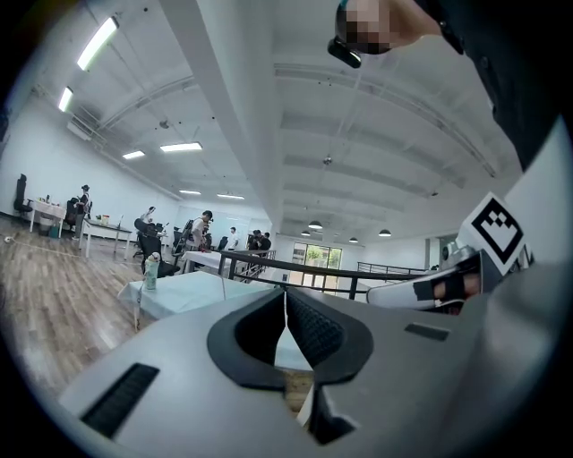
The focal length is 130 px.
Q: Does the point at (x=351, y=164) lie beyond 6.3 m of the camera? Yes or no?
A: no
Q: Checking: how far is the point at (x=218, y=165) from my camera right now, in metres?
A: It's roughly 4.13 m from the lens.
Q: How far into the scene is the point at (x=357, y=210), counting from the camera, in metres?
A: It's 5.69 m away.
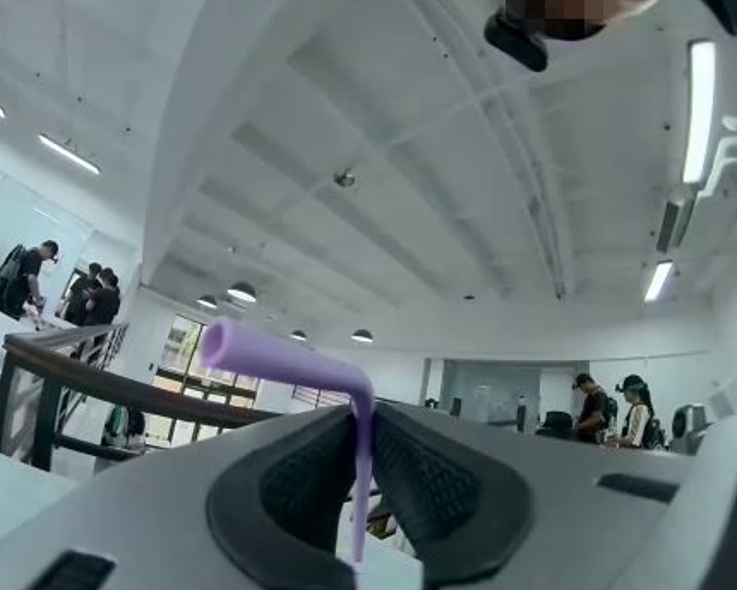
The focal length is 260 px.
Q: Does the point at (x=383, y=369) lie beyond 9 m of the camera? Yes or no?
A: no
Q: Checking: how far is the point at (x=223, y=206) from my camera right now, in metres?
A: It's roughly 4.00 m from the lens.
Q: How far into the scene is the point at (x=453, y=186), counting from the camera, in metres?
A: It's 2.95 m away.
